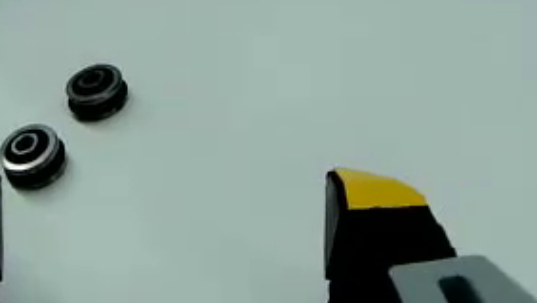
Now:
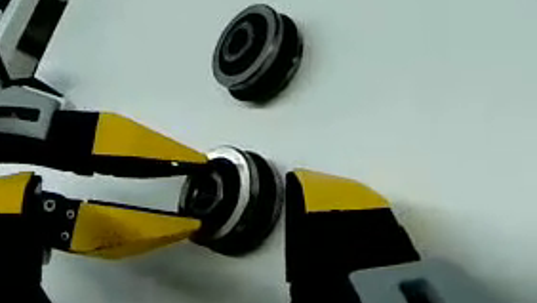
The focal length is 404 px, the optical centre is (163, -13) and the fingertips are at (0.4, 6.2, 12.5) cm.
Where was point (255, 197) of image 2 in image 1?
[47, 161]
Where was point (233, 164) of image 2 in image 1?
[48, 139]
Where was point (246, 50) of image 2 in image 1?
[92, 86]
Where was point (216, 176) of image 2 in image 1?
[35, 137]
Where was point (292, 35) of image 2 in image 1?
[121, 95]
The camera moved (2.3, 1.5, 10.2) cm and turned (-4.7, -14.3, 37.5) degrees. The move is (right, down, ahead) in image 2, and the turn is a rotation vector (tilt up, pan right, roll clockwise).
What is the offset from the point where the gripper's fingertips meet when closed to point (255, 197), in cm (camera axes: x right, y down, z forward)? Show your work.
Same point in image 1: (47, 161)
Lens distortion: too large to triangulate
Depth: about 12.6 cm
Right of the camera: about 3.2 cm
Down from the camera: about 7.4 cm
From the fingertips = (right, down, depth) - fingertips = (3.2, 7.4, 12.6) - (0.4, 6.2, 12.5) = (2.8, 1.2, 0.1) cm
If I closed now, would that point be between the fingertips? maybe
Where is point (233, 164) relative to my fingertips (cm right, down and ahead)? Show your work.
Same point in image 1: (48, 139)
Lens distortion: too large to triangulate
Depth: about 14.0 cm
Right of the camera: about 2.6 cm
Down from the camera: about 6.7 cm
From the fingertips = (right, down, depth) - fingertips = (2.6, 6.7, 14.0) - (0.4, 6.2, 12.5) = (2.2, 0.5, 1.5) cm
If I closed now, would that point be between the fingertips? maybe
